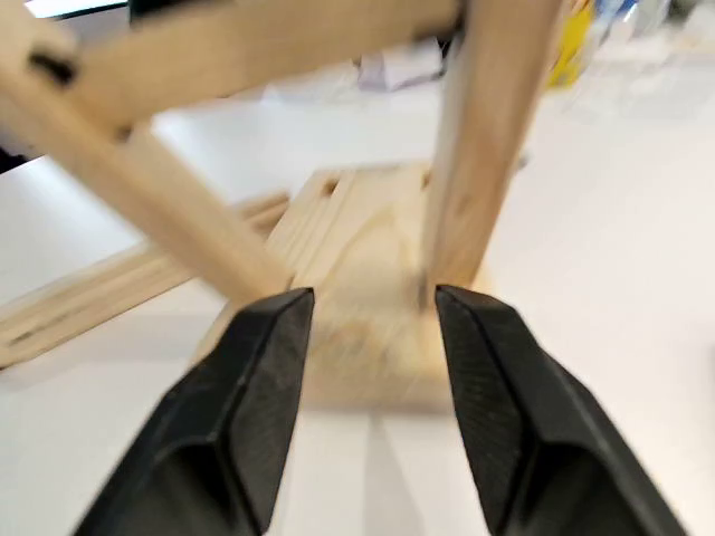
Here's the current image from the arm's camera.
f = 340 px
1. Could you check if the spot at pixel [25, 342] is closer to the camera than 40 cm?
yep
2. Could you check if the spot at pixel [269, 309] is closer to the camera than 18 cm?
yep
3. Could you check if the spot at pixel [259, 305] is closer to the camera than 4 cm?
nope
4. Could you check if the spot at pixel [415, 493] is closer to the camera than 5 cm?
nope
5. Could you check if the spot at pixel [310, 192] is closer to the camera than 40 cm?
yep
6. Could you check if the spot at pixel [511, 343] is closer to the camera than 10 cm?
yep
